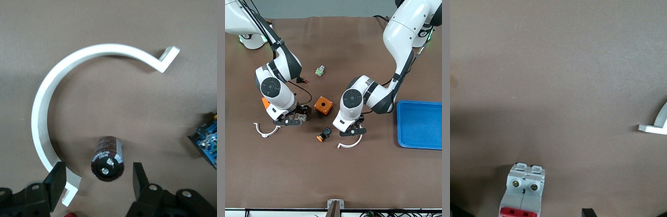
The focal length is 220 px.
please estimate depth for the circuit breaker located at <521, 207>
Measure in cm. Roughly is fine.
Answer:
19
